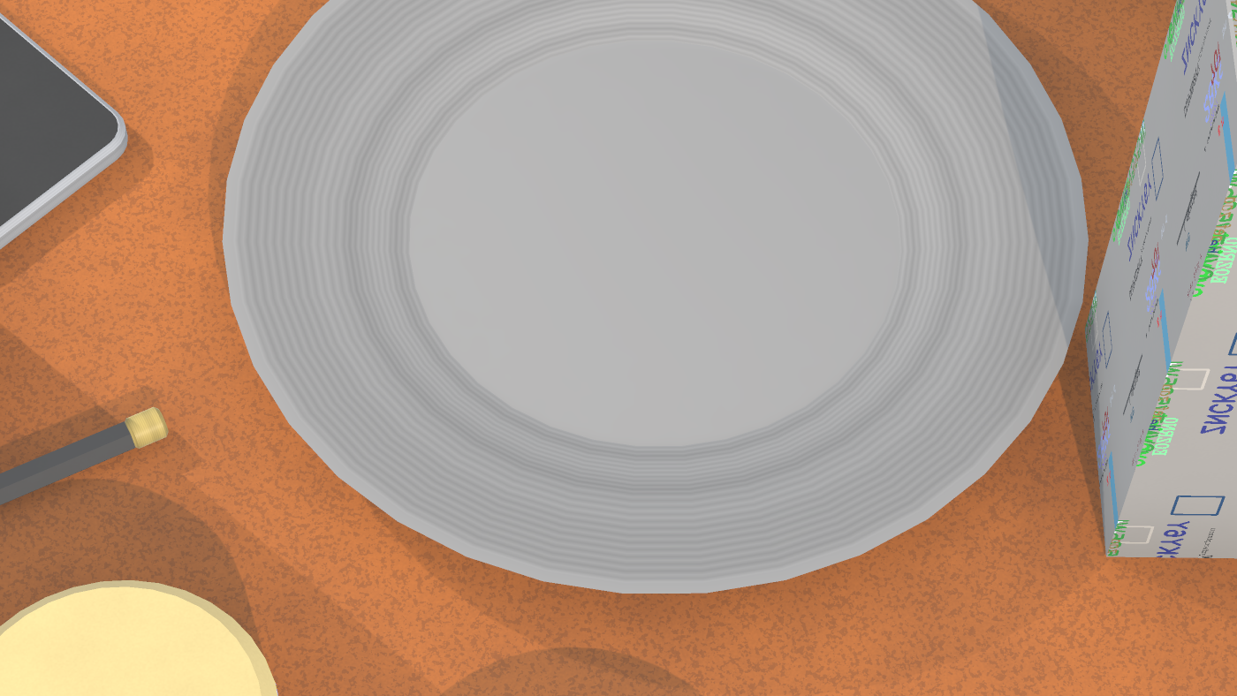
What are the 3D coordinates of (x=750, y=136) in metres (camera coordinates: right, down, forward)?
(0.039, -0.063, 0.857)

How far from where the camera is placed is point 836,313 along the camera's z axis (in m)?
0.824

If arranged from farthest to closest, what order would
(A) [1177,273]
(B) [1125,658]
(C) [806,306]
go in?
(C) [806,306]
(B) [1125,658]
(A) [1177,273]

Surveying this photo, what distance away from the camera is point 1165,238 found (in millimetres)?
710

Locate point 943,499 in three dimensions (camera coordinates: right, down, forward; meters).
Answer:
(0.088, 0.041, 0.778)

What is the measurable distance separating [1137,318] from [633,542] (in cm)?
14.6

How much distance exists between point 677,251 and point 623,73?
6.6cm

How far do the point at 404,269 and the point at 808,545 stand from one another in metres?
0.147

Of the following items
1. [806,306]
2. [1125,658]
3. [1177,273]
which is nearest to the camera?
[1177,273]

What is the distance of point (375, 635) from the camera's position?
0.772 metres

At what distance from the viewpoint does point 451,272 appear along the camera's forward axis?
83.0 cm

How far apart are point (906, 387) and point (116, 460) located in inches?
8.69

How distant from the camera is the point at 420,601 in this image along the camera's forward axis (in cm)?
77.8

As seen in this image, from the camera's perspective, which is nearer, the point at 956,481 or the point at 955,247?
the point at 956,481

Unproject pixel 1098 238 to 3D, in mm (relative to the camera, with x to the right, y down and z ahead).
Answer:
(141, -32, 844)

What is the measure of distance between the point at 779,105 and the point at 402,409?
0.155 meters

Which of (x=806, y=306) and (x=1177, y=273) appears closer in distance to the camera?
(x=1177, y=273)

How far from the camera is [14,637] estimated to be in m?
0.732

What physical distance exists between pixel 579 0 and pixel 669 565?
7.83 inches

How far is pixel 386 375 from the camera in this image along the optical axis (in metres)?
0.803

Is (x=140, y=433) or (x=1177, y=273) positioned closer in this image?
(x=1177, y=273)

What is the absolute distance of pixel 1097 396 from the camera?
2.635 ft

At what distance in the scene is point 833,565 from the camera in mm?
785
